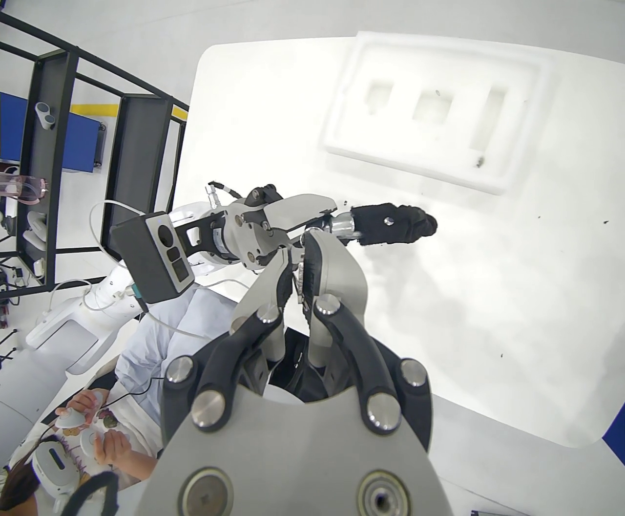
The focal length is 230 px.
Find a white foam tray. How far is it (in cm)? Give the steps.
Pixel: (439, 64)
Endpoints: (342, 76), (533, 125)
Apparent size = sqrt((533 - 342)**2 + (125 - 76)**2) = 197 px
Physical size ~ 31.3 cm
Distance = focal length * physical size / apparent size = 230 * 31.3 / 197 = 36.5 cm
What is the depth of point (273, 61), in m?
0.503
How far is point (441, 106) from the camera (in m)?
0.356
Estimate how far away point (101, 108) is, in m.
1.860
